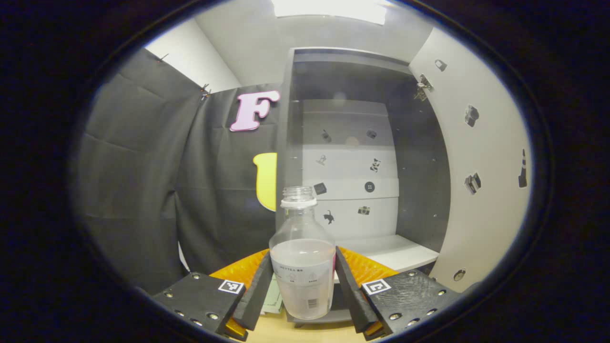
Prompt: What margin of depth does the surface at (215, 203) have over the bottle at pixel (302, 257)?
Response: 0.569 m

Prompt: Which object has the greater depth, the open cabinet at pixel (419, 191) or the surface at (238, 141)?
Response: the surface at (238, 141)

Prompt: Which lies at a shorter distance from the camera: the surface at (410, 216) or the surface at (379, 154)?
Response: the surface at (410, 216)

